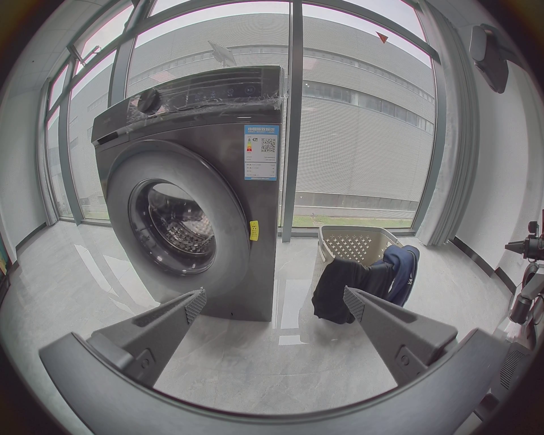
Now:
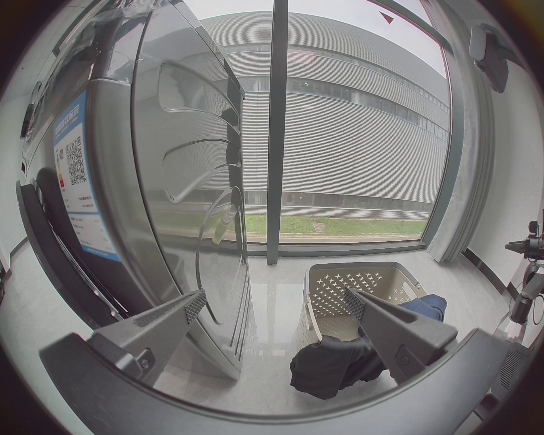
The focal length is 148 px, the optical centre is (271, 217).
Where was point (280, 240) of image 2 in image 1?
[293, 224]
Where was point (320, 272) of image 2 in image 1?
[328, 232]
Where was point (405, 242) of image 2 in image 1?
[395, 229]
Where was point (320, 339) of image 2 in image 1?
[334, 257]
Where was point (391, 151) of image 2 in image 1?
[380, 152]
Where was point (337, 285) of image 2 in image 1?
[340, 245]
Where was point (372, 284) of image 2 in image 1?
[365, 246]
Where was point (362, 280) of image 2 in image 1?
[357, 242]
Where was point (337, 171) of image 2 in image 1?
[336, 168]
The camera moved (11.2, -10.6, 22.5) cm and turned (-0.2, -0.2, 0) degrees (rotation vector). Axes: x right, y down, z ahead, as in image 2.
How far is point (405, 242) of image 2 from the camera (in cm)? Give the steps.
Match in image 1: (395, 229)
Lens distortion: too large to triangulate
Depth by eye ~ 102.8 cm
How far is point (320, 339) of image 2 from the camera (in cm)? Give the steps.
Match in image 1: (334, 257)
Lens distortion: too large to triangulate
Depth by eye ~ 22.6 cm
